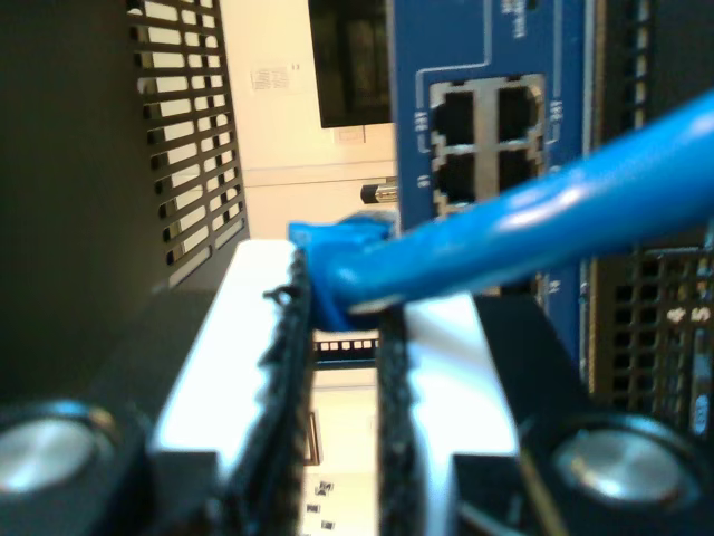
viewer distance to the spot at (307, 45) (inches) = 85
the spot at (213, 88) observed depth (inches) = 20
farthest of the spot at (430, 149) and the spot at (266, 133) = spot at (266, 133)
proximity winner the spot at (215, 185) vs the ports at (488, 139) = ports at (488, 139)
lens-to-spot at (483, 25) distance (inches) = 6
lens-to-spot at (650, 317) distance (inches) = 6
